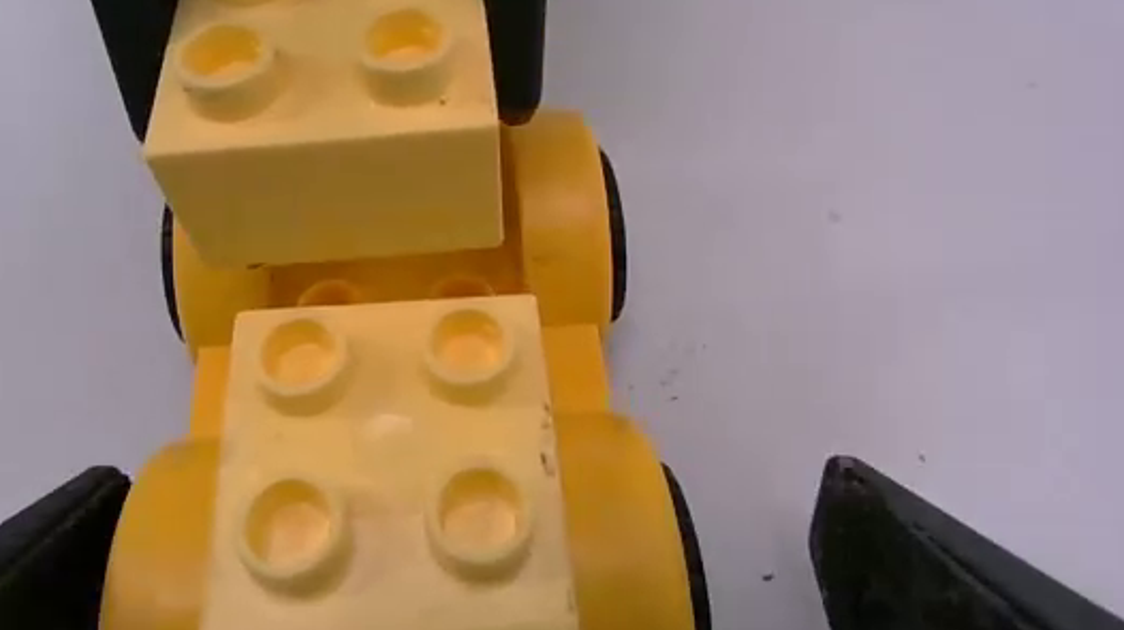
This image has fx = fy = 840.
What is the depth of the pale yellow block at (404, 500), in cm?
7.6
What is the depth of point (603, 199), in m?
0.108
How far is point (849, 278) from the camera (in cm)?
13.7
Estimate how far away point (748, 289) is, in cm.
13.6
